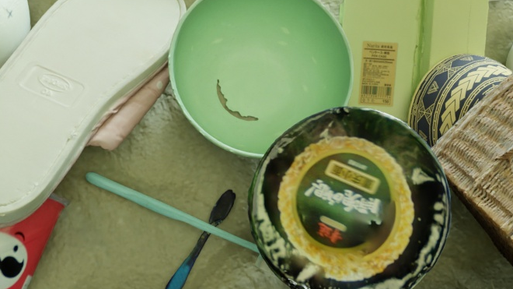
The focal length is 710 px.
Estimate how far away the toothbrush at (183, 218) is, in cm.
57.8
